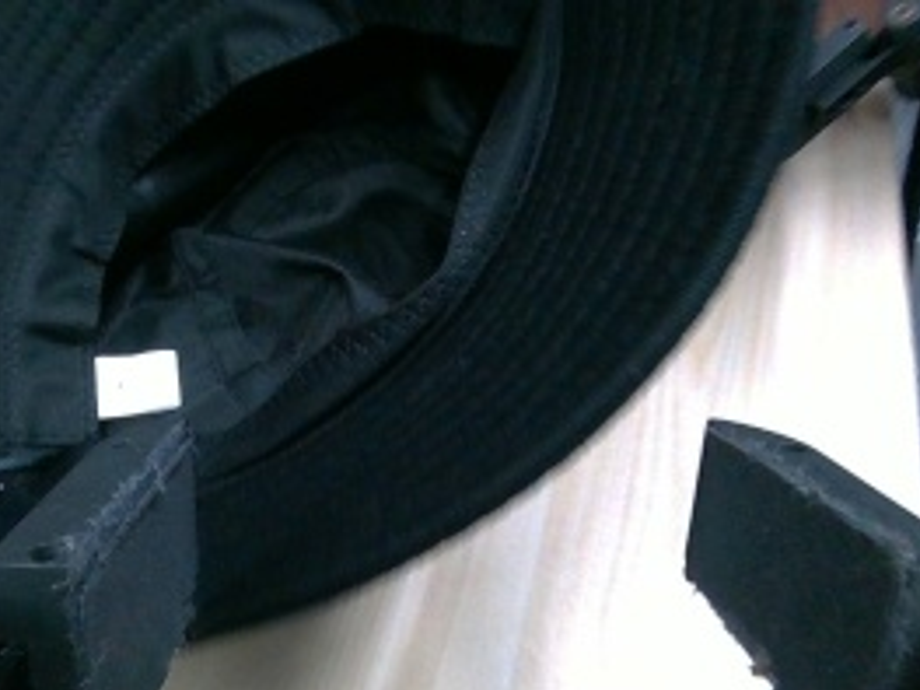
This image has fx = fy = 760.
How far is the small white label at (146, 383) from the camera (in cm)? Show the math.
Actual size ≈ 2.7 cm
Endpoints: (99, 388), (176, 380)
Apparent size = √((176 - 99)² + (388 - 380)²) = 77 px
Depth = focal length · actual size / apparent size = 760 · 2.7 / 77 = 26.6 cm
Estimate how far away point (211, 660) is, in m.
0.213
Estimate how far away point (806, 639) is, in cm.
7.9
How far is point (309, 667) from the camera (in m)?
0.209
